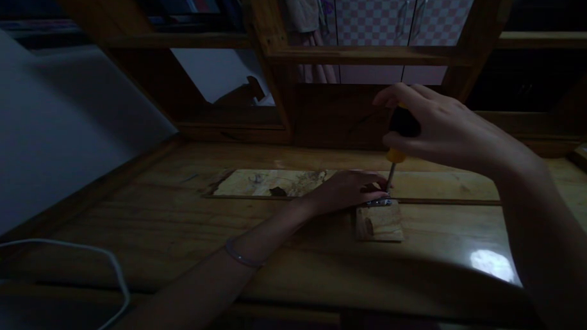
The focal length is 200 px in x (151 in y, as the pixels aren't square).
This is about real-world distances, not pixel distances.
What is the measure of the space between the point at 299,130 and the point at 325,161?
12.9cm

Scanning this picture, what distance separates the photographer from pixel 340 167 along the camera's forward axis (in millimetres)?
425

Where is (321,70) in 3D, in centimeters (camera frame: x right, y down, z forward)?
(13.6, -64.2, 97.7)

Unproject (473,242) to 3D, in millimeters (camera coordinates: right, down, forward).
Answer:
(254, 153, 240)

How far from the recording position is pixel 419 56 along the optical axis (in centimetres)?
25.9

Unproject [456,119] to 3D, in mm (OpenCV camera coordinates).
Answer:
(126, -47, 126)

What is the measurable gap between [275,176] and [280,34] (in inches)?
14.29

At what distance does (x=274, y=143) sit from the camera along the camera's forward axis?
1.835ft

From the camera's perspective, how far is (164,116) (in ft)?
1.902

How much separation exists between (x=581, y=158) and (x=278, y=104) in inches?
26.90

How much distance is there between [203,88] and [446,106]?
1025 mm

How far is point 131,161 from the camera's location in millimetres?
605

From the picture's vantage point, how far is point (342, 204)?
0.285 metres

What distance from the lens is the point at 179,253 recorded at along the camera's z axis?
0.355 metres

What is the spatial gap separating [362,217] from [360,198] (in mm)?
53

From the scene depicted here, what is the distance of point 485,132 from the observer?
0.117 metres

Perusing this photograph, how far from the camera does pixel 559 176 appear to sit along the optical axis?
0.271 meters
